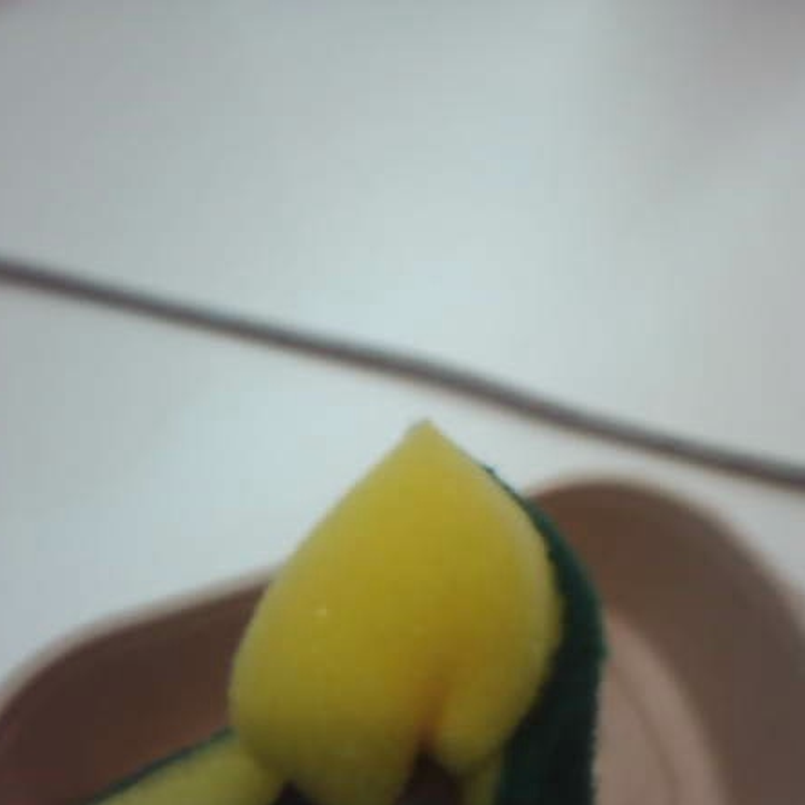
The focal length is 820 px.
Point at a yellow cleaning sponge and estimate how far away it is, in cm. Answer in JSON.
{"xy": [399, 642], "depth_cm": 9.4}
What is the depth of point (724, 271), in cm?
31.6
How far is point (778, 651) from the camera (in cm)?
19.7
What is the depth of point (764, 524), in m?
0.255
